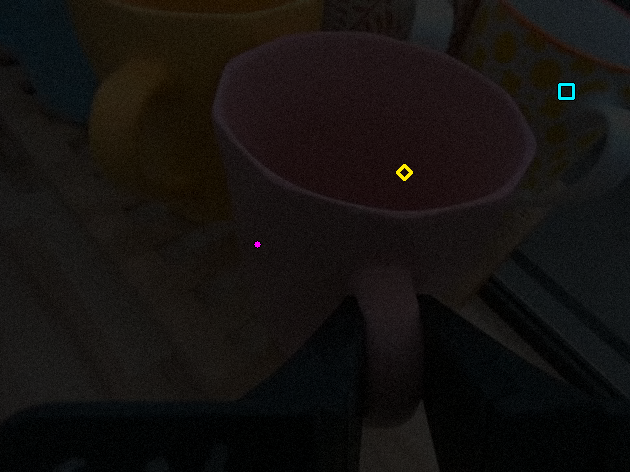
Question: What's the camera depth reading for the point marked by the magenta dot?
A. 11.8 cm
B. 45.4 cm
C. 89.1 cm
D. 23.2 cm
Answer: A

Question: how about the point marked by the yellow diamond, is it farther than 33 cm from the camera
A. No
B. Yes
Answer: A

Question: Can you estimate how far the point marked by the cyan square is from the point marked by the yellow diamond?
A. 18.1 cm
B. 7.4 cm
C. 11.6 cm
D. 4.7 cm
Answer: B

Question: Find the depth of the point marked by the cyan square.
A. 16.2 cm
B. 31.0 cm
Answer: A

